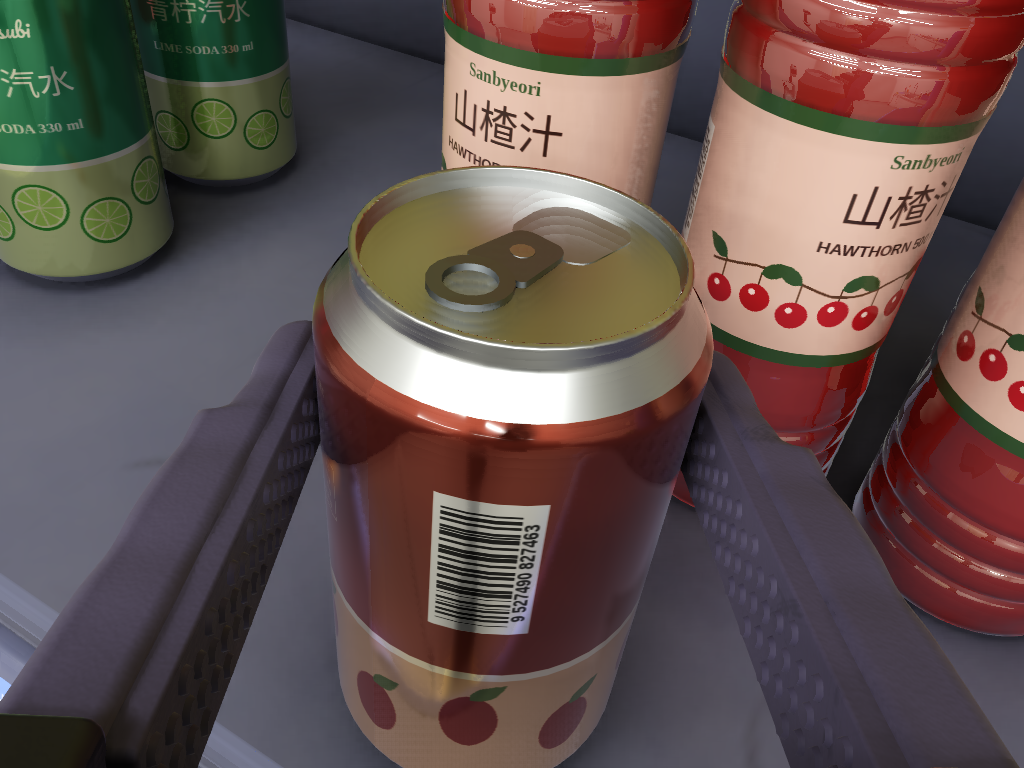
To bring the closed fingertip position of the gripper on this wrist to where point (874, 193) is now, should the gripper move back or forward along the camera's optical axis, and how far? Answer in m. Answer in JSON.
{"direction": "forward", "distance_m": 0.020}

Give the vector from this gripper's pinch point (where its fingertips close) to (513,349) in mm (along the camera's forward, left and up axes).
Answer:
(-56, -2, 3)

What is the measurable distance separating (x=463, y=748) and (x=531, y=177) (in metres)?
0.113

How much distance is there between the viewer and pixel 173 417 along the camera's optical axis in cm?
27.5

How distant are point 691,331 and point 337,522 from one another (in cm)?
7.0

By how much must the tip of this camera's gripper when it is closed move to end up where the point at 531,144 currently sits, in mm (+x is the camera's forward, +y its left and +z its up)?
(39, -6, 57)

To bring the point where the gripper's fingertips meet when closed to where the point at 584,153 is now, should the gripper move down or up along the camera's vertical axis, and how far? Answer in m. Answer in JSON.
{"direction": "up", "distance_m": 0.055}

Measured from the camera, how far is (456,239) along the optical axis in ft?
0.455

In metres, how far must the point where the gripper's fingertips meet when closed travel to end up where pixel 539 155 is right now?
0.068

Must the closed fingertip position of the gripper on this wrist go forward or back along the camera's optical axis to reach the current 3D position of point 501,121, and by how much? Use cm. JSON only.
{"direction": "forward", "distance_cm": 3.9}

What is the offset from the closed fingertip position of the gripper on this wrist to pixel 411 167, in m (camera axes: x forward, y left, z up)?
(0.255, 0.049, 0.106)

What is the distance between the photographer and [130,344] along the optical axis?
30.1cm

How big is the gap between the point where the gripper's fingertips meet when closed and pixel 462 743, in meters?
0.074

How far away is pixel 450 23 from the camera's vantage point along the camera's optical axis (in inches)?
8.09

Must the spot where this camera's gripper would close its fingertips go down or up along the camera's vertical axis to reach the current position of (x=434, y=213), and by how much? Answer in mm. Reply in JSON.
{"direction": "up", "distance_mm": 27}

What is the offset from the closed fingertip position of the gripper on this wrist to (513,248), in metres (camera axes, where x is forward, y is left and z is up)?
(-0.034, -0.002, 0.020)

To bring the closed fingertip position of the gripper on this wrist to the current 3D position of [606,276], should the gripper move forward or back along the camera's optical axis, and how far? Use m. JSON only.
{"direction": "back", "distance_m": 0.034}

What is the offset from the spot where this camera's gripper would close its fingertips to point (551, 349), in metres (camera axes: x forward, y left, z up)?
(-0.055, -0.007, 0.003)

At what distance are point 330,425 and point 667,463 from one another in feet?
0.177

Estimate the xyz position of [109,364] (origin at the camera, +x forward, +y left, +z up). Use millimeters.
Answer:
(292, 139, 7)
